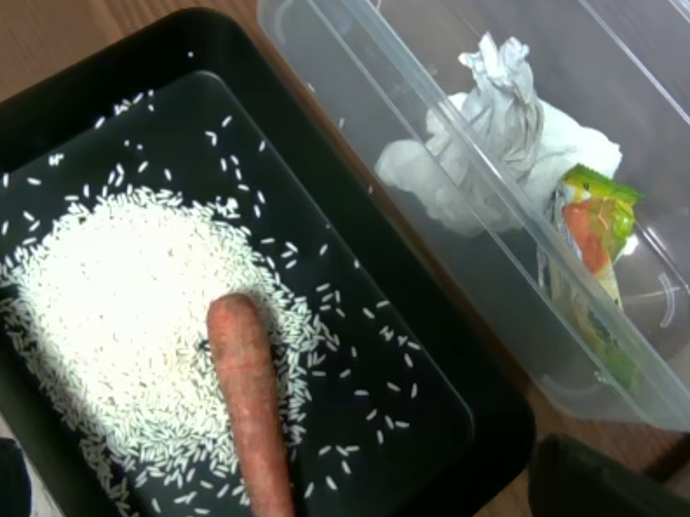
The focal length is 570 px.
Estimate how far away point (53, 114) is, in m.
0.282
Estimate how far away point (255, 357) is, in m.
0.256
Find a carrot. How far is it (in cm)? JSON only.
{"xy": [237, 333], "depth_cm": 25.7}
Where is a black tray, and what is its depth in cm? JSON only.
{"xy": [427, 476], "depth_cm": 27.7}
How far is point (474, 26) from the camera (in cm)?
35.2
